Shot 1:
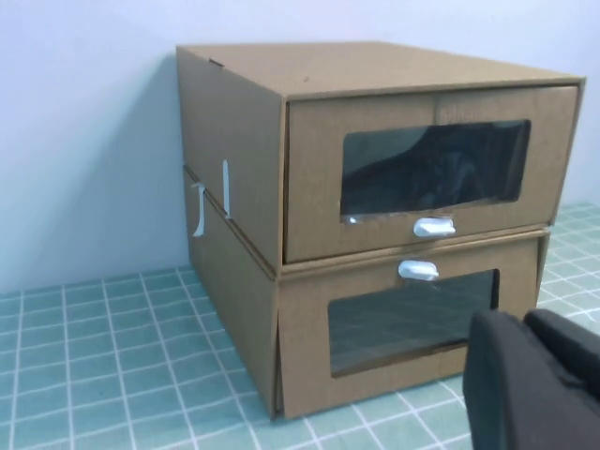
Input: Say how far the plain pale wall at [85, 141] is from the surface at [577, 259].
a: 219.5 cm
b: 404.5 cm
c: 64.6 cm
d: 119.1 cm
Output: c
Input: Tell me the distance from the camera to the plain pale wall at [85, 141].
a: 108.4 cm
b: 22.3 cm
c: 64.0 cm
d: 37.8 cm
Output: c
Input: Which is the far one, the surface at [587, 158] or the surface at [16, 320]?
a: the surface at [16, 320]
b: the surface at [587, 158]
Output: b
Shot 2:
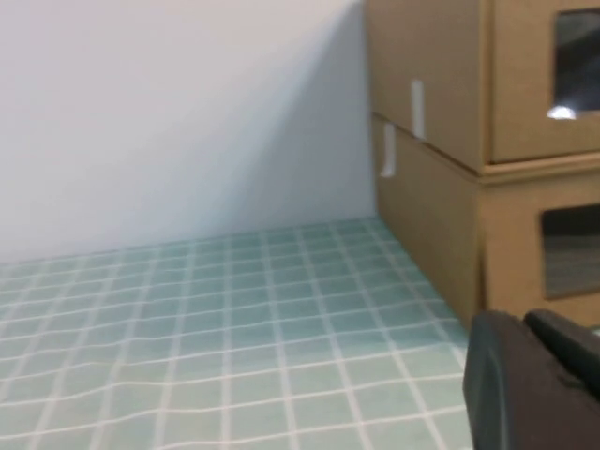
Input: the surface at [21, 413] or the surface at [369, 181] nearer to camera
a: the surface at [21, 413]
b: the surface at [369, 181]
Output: a
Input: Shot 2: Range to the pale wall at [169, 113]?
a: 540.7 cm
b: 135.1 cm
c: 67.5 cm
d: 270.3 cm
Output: c
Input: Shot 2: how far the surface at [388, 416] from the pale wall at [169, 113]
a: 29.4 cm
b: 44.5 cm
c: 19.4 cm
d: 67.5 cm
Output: b
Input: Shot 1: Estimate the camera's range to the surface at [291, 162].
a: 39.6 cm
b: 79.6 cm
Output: a
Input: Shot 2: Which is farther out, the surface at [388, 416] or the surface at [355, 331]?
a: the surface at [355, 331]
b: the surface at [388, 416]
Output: a
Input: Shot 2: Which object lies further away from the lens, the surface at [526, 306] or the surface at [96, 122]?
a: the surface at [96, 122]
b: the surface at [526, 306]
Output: a
